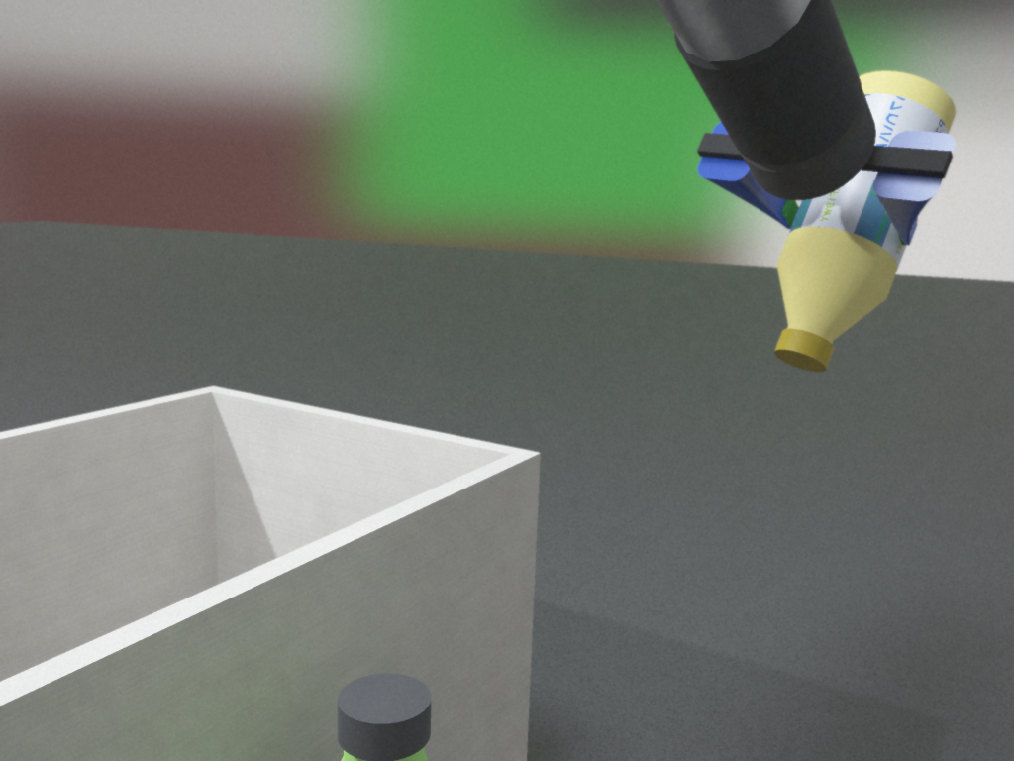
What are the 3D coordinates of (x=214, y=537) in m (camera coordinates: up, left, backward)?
(-0.110, 0.204, -0.655)

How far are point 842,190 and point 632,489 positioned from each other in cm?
67.2

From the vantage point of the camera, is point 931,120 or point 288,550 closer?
point 931,120

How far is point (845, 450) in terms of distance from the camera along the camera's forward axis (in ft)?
4.457

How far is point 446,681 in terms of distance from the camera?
0.467 meters

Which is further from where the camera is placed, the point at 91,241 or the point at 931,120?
the point at 91,241

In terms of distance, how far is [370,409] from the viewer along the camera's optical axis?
4.904ft

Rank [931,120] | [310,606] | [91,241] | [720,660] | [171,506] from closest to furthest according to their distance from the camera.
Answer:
[310,606] < [931,120] < [171,506] < [720,660] < [91,241]

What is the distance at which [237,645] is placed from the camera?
1.107 ft

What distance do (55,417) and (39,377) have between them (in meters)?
0.305

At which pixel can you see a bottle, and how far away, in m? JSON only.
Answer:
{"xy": [851, 232], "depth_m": 0.514}

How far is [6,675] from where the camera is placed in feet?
1.749

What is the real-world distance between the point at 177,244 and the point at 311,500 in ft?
13.993

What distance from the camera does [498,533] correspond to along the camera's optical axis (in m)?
0.492

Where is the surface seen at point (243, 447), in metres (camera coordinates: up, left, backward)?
(-0.045, 0.177, -0.627)

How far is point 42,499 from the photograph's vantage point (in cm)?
53.7

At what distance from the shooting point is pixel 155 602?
61.8 centimetres

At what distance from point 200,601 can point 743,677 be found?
51.0 centimetres
